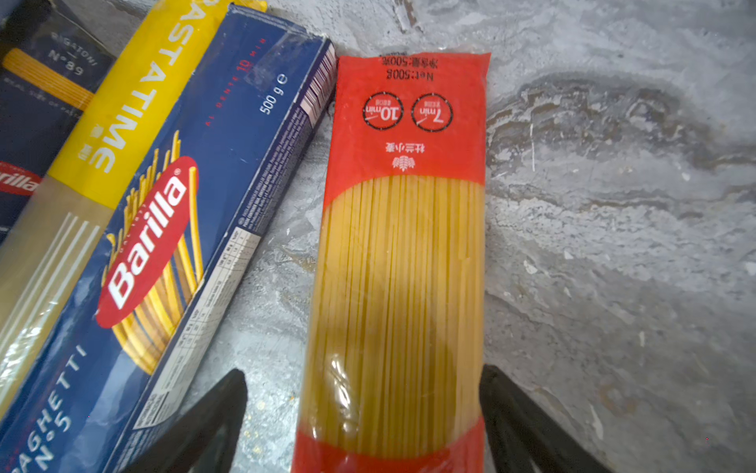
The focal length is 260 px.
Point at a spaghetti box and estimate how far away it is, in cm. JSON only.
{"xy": [228, 135], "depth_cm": 13.3}
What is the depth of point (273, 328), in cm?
15.0
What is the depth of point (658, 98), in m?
0.14
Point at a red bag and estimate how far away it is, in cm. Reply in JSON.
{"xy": [403, 245], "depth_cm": 12.4}
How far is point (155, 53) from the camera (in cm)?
16.2
